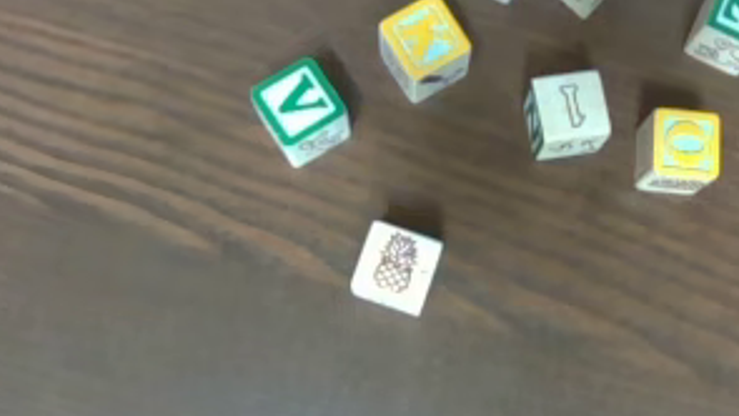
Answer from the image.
**If I'm looking through this camera, how far away is the spot at <136, 141>? Answer in a sentence.**
It's 38.2 centimetres away.

**What is the Euclidean distance between the spot at <522, 91> and the spot at <384, 241>? Tell me briefly.**
Approximately 10.5 centimetres.

**What is the distance between the camera and the spot at <384, 241>? Tell me briefly.**
Somewhere near 33.6 centimetres.

**What is the distance between the camera and the spot at <577, 377>? Answer in a sentence.**
It's 35.0 centimetres away.

**Along the viewing direction, how far away is the spot at <3, 241>? Answer in a sentence.**
That's 37.5 centimetres.

**How far apart are the spot at <577, 377> and the spot at <136, 141> in real space, point to point? Tell me briefly.**
Just about 22.2 centimetres.

**How far away does the spot at <527, 106> sit from the point where this was shot? Tell me briefly.**
About 36.2 centimetres.

